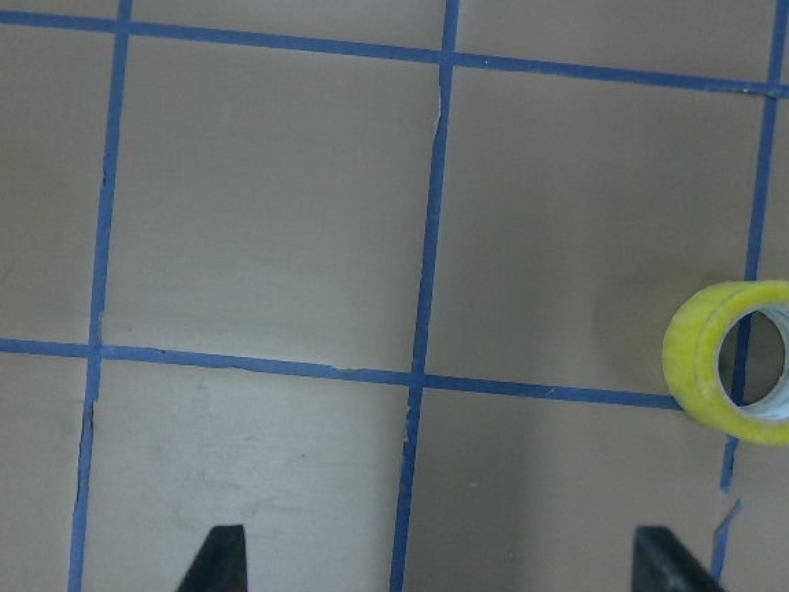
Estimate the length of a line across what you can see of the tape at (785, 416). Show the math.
Actual span ≈ 10.6 cm
Edges: (741, 282), (741, 437)
Apparent span = 437 − 282 = 155 px
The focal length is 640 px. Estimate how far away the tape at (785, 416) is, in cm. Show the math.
Distance = focal length × actual span ÷ apparent span = 640 × 10.6 ÷ 155 = 43.8 cm
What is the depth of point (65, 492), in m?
0.48
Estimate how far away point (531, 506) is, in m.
0.48
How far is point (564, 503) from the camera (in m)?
0.48
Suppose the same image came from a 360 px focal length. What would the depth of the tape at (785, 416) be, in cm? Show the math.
Distance = focal length × actual span ÷ apparent span = 360 × 10.6 ÷ 155 = 24.6 cm
